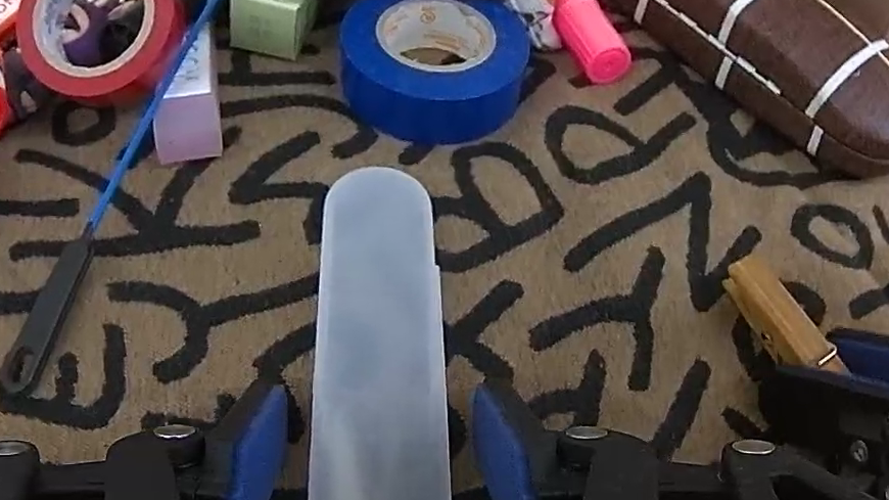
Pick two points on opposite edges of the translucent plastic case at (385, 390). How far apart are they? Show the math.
Real span ≈ 2.6 cm
Opposite edges: (312, 390), (447, 390)
Span in pixels = 447 - 312 = 135 px
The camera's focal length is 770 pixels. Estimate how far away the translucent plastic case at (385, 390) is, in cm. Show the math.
Depth = focal length × real span / span in pixels = 770 × 2.6 / 135 = 14.8 cm
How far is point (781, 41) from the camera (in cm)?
21.2
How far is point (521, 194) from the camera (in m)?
0.211
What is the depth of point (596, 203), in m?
0.209
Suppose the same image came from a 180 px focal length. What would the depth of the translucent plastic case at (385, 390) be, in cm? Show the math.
Depth = focal length × real span / span in pixels = 180 × 2.6 / 135 = 3.5 cm
